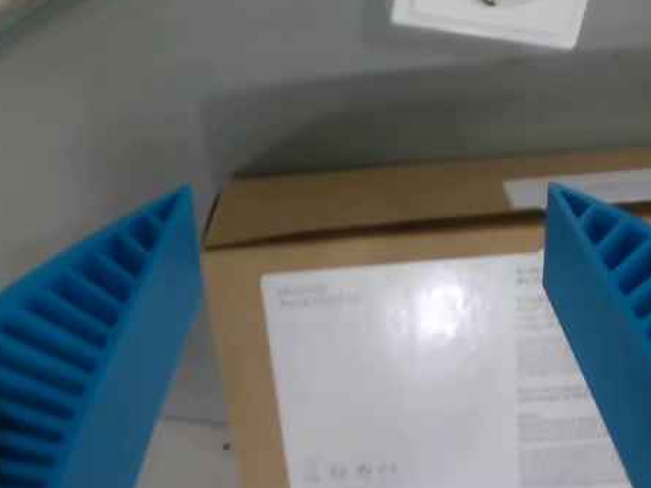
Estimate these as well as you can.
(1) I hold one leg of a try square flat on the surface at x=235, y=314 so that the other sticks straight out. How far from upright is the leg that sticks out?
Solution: 1°.
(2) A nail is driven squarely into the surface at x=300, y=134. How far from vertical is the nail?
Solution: 0°.
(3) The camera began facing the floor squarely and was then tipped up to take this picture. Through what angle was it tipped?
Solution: 27°.
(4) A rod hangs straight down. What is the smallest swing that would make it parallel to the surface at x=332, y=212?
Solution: 3°.
